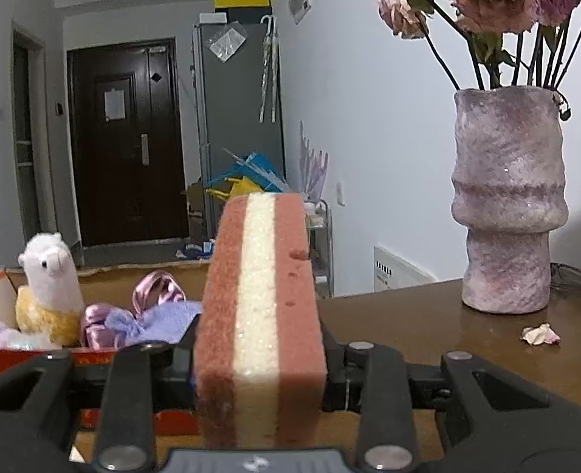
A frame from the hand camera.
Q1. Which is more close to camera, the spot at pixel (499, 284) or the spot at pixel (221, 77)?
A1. the spot at pixel (499, 284)

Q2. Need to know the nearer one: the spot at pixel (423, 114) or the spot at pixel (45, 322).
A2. the spot at pixel (45, 322)

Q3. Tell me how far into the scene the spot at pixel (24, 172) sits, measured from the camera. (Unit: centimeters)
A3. around 330.1 cm

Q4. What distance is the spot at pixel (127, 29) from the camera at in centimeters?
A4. around 415.5 cm

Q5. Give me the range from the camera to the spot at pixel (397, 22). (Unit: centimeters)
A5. around 47.1 cm

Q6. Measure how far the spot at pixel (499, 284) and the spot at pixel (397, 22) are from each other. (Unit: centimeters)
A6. around 31.4 cm

